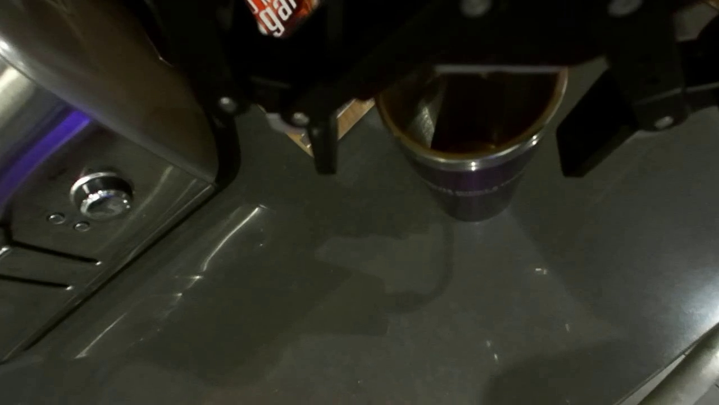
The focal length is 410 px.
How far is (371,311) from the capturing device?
28.2cm

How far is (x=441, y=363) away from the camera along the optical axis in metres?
0.273

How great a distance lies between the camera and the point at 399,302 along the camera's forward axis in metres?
0.280

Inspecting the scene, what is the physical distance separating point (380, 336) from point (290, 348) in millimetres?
63

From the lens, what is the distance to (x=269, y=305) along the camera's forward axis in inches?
11.48

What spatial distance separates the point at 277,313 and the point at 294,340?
0.022 m

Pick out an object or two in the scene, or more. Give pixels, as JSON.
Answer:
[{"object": "purple tumbler", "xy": [475, 194]}]

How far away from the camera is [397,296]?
28.0 cm

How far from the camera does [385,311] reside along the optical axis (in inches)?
11.04

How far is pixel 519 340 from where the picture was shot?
0.873 feet

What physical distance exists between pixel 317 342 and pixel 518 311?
0.136 m

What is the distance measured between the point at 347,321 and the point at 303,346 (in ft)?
0.117

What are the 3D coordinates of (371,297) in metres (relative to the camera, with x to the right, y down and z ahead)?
(0.007, 0.064, 0.283)

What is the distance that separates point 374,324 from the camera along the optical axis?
0.281 m

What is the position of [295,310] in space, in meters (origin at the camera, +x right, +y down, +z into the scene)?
(-0.046, 0.074, 0.289)
